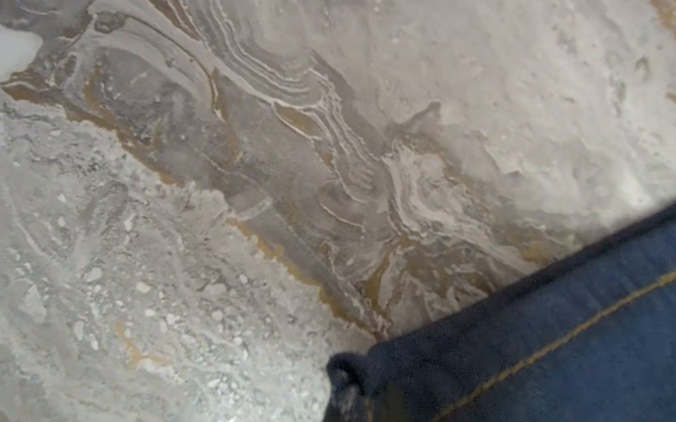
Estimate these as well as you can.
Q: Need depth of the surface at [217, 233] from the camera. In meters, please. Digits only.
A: 0.128
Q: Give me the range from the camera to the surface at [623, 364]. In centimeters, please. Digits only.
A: 11.9
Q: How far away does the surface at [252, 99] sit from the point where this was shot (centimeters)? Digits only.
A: 12.4
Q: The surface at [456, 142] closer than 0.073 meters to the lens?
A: nope
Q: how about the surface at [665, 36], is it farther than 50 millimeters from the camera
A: yep
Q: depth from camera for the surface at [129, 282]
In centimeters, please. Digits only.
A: 13.1
